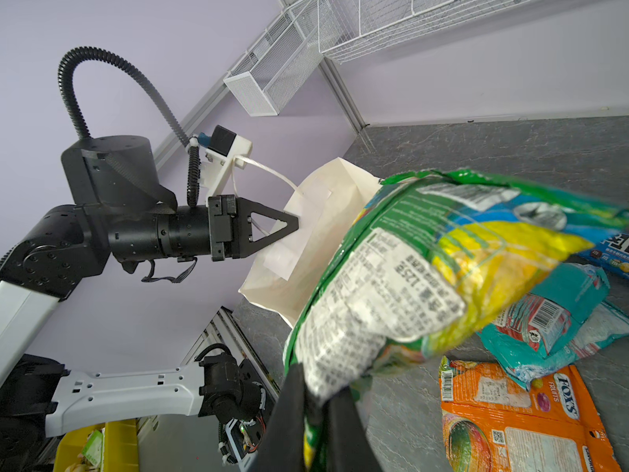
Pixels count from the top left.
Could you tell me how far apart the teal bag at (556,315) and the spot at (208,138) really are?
435 mm.
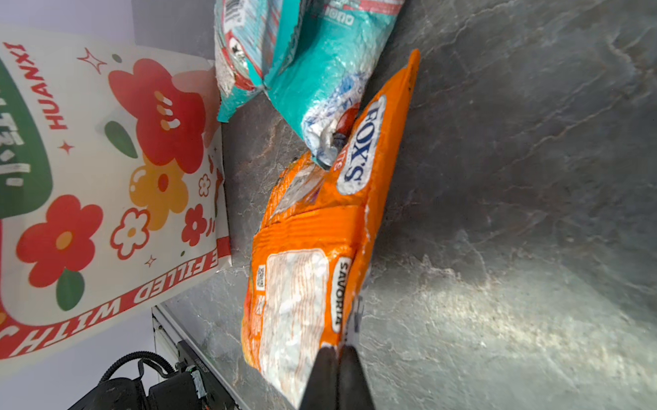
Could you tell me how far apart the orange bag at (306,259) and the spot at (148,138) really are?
188 mm.
